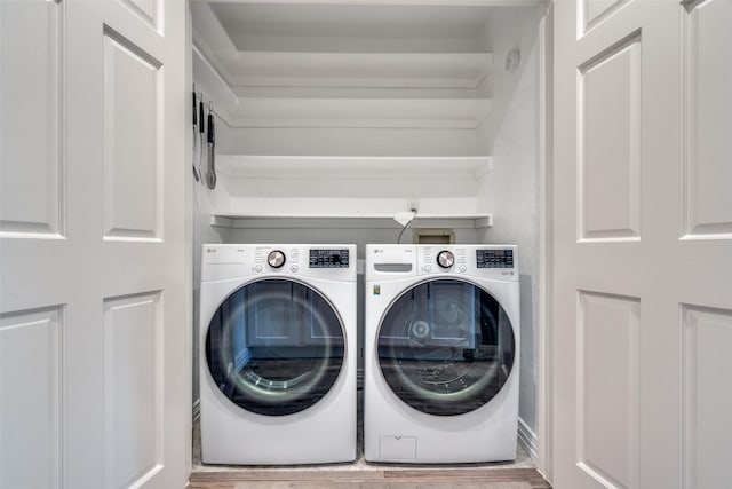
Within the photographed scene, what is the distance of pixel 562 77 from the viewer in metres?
1.22

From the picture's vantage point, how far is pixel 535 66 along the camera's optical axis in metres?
1.50

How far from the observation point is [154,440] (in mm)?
1113

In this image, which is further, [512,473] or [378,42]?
[378,42]

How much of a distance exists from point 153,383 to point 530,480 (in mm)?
1461

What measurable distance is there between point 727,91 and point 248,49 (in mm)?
2316

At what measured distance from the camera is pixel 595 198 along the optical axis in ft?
3.52

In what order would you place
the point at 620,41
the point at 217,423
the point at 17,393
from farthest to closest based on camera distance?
the point at 217,423
the point at 620,41
the point at 17,393

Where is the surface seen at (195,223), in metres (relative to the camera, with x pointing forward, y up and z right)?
(1.73, 0.10, -0.85)

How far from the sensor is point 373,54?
1.99 m

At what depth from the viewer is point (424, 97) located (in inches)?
88.0

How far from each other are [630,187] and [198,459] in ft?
6.29

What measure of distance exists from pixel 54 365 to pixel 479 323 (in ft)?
4.49

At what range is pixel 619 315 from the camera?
3.29 ft

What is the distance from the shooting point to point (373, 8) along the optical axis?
199 centimetres

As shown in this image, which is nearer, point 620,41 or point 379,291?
point 620,41

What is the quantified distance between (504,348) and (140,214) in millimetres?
1411

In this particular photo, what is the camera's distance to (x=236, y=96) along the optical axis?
2.09 metres

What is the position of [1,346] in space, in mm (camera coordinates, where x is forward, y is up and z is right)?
(702, -204, -731)

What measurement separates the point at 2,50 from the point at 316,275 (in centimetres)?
104

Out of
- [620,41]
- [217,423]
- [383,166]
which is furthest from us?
[383,166]

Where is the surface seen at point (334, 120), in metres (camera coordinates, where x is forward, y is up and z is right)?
(2.27, 0.80, -0.20)

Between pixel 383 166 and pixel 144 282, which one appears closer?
pixel 144 282
